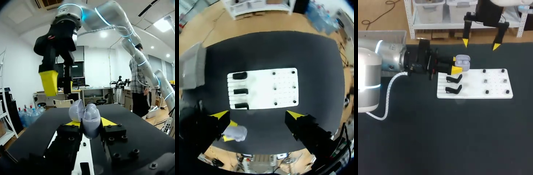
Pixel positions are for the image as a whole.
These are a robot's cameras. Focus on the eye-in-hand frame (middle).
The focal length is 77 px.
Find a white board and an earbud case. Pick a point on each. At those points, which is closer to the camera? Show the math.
White board: pixel (265, 91), depth ~ 30.5 cm
Earbud case: pixel (236, 134), depth ~ 11.9 cm
Compare the depths: 11.9 < 30.5
Answer: earbud case
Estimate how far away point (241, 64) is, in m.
0.320
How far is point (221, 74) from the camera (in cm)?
33.0
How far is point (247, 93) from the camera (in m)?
0.282
